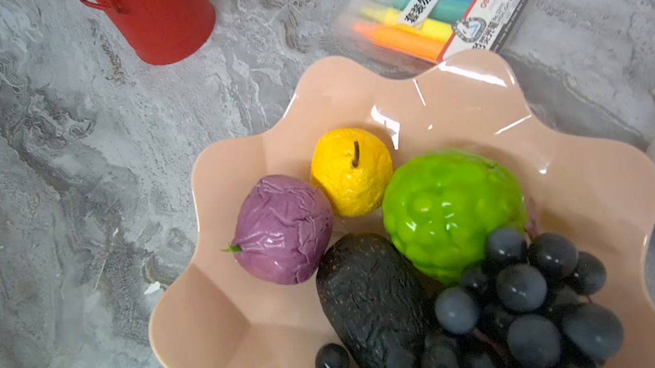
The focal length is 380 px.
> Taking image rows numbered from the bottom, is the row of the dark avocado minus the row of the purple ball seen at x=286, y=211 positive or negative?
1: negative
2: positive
1: negative
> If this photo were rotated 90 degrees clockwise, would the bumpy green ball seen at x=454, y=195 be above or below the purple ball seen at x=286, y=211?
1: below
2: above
1: below
